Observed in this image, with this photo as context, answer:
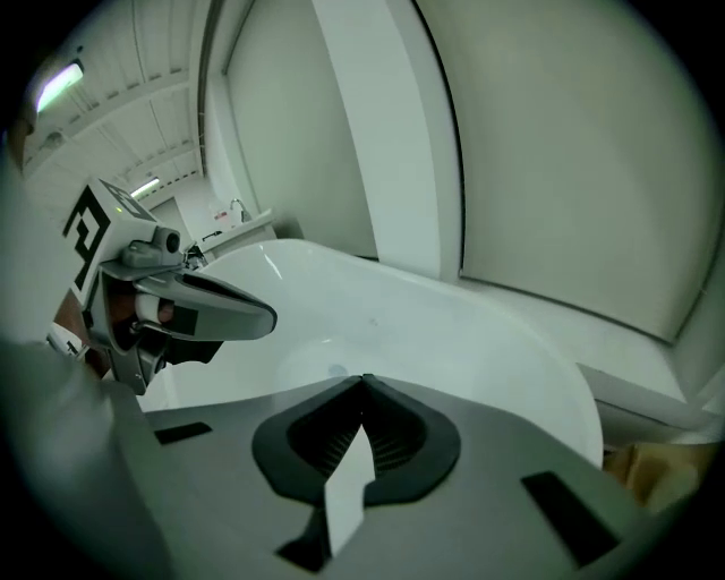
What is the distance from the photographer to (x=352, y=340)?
74.4 centimetres

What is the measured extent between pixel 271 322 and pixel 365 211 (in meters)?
0.638

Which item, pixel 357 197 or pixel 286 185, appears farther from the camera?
pixel 286 185

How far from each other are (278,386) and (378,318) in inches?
22.42

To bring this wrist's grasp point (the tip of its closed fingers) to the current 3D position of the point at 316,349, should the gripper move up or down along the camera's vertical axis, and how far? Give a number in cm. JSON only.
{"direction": "down", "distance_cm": 24.4}

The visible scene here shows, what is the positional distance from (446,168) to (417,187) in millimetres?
104

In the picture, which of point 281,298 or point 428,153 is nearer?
point 428,153

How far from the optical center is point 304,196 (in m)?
0.884

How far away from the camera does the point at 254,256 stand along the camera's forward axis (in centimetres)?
73.7

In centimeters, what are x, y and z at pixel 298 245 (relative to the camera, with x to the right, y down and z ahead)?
(-28.9, -20.3, 73.5)

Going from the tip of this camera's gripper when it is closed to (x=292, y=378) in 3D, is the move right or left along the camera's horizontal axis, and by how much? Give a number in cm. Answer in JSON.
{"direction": "left", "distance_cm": 30.9}

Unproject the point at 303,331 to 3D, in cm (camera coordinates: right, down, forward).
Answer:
(-30.5, 21.4, 84.0)

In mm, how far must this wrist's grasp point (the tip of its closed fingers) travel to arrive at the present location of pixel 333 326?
699

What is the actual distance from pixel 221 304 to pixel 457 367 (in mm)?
500

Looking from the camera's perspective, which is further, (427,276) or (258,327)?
(427,276)

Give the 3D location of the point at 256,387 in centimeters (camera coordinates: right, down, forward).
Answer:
(-47.7, 44.3, 63.6)

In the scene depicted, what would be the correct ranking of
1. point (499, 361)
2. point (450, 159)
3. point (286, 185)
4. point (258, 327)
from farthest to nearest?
point (286, 185)
point (450, 159)
point (499, 361)
point (258, 327)

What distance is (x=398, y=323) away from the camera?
517 millimetres

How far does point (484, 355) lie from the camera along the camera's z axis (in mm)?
316

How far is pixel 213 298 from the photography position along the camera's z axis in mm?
112

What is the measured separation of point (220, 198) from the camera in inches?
74.58

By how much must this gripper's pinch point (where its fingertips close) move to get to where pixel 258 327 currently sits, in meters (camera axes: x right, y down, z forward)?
(-0.088, -0.018, 0.034)

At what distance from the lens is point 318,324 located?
818mm

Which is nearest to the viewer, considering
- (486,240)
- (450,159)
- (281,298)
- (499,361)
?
(499,361)

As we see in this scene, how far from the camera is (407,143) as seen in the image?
292 mm

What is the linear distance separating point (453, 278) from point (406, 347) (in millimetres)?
276

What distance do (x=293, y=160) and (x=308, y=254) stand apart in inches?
23.13
